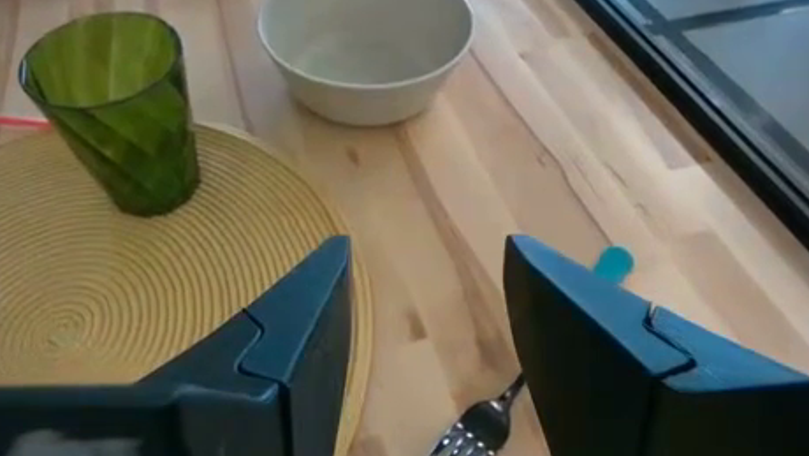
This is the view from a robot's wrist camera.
<question>left or right: which way does the fork at column 465, row 451 go to reach the green cup at column 101, row 76?</question>
<answer>Left.</answer>
<question>Down or up: in the picture, where is the fork at column 465, row 451 compared with the white bowl at column 366, row 22?</question>
<answer>Down.</answer>
<question>Horizontal direction for moving the green cup at column 101, row 76 to the white bowl at column 366, row 22? (left/right)</question>
<answer>Right.</answer>
